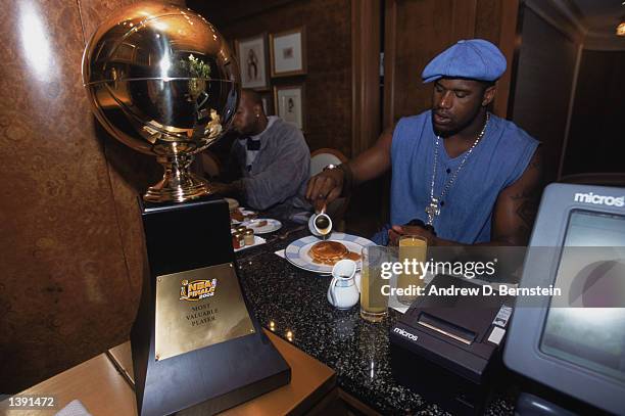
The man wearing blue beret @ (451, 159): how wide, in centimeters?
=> Approximately 61.4 centimeters.
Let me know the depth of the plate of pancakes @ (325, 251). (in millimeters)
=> Approximately 1094 millimeters.
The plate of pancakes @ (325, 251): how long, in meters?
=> Approximately 0.260 meters.
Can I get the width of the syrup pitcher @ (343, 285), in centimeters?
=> Approximately 6.2 centimeters.
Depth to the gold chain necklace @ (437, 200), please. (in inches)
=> Approximately 58.4 inches.
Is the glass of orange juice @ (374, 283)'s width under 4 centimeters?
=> No.
